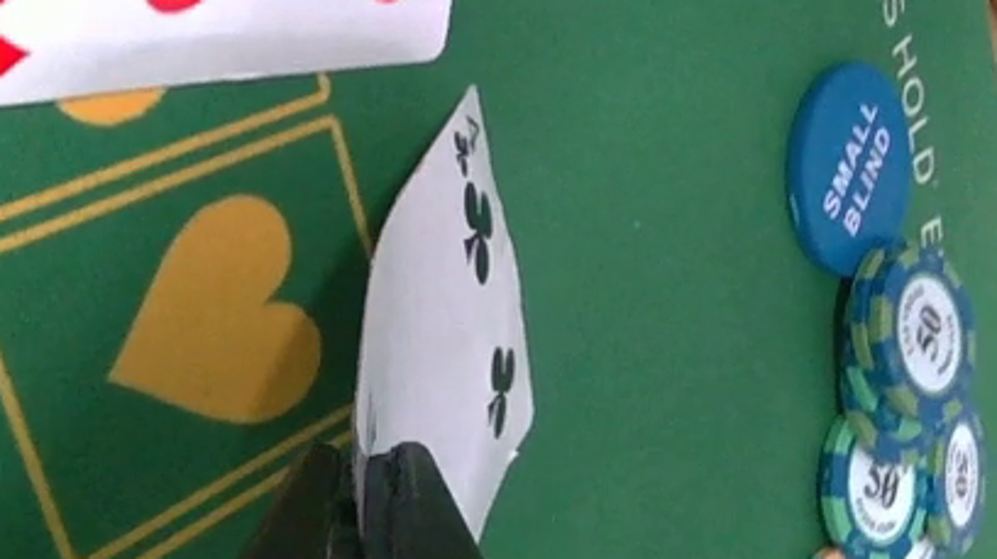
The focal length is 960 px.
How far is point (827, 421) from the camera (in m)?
0.219
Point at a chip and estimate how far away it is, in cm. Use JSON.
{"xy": [871, 501], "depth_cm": 22.0}
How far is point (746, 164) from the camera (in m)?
0.197
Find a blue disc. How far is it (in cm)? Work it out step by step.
Position in the image: (849, 159)
Edge pixels: (849, 62), (849, 274)
Apparent size = 274 - 62 = 212 px
Physical size: about 4.8 cm
Depth = focal length * physical size / apparent size = 960 * 4.8 / 212 = 21.7 cm
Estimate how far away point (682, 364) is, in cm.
18.7
